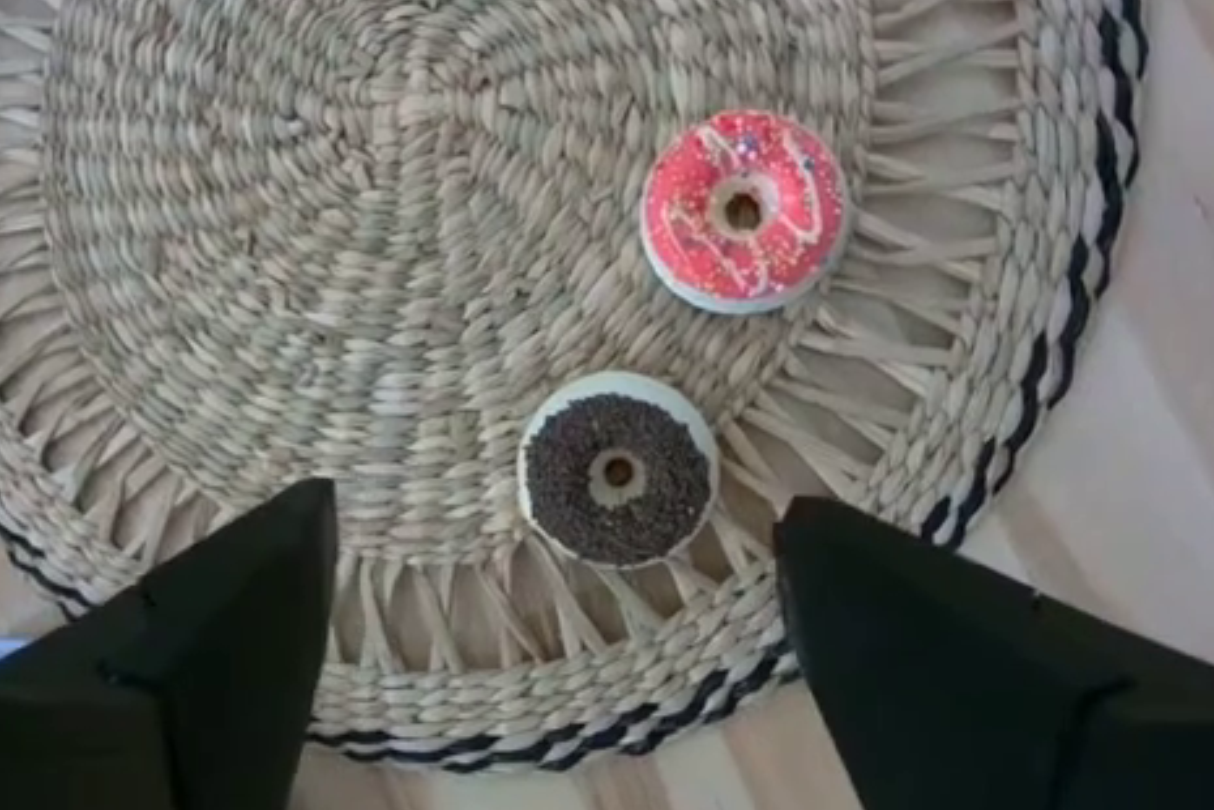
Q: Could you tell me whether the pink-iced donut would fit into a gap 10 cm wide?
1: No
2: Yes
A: 2
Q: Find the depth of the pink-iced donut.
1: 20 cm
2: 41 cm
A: 1
